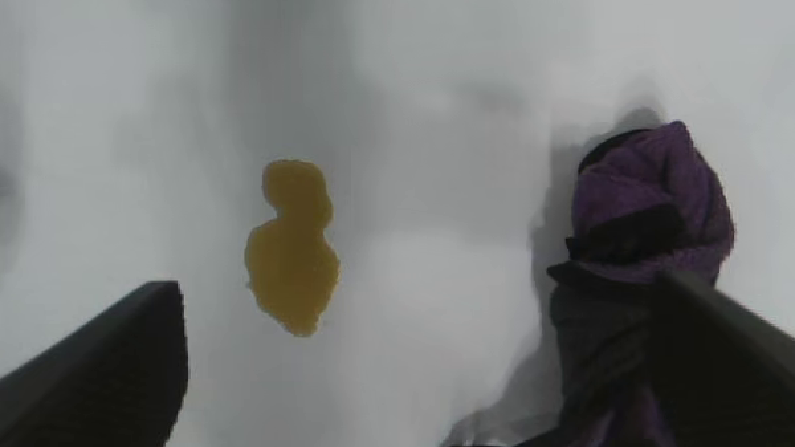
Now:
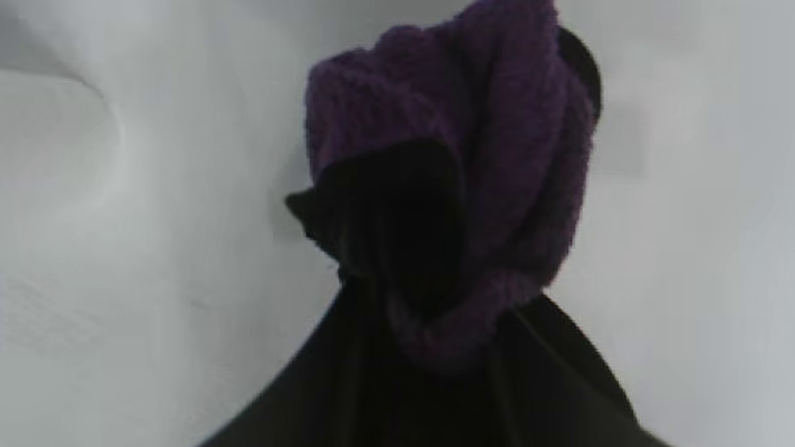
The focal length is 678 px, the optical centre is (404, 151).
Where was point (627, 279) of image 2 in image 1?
[421, 273]
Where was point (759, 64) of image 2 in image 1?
[467, 97]
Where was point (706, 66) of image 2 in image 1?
[434, 107]
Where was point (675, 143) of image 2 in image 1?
[428, 166]
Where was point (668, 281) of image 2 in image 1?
[448, 268]
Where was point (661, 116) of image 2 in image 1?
[415, 149]
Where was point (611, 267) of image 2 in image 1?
[408, 267]
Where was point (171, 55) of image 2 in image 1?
[73, 187]
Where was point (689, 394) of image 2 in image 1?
[482, 349]
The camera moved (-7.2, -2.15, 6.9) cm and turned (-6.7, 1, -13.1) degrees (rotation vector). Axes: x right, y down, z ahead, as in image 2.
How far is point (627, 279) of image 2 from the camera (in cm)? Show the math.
Same point in image 1: (421, 273)
Lens distortion: small
Without the rotation = (421, 273) rotated by (6.7, -1, 13.1) degrees = (390, 192)
Disparity in x = 390 − 627 = -237 px
Pixels from centre = 390 − 404 = -14 px
Depth = (focal length × move right − pixels from centre × move ahead) ÷ disparity = (678 × (-7.2) − (-14) × 6.9) ÷ (-237) = (-4881.6 − (-96.6)) ÷ (-237) = -4785 ÷ (-237) = 20.2 cm
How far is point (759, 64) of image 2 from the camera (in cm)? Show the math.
Same point in image 1: (467, 97)
Lens distortion: small
Without the rotation = (467, 97) rotated by (6.7, -1, 13.1) degrees = (476, 32)
Disparity in x = 476 − 759 = -283 px
Pixels from centre = 476 − 404 = 72 px
Depth = (focal length × move right − pixels from centre × move ahead) ÷ disparity = (678 × (-7.2) − 72 × 6.9) ÷ (-283) = (-4881.6 − 496.8) ÷ (-283) = -5378.4 ÷ (-283) = 19.0 cm
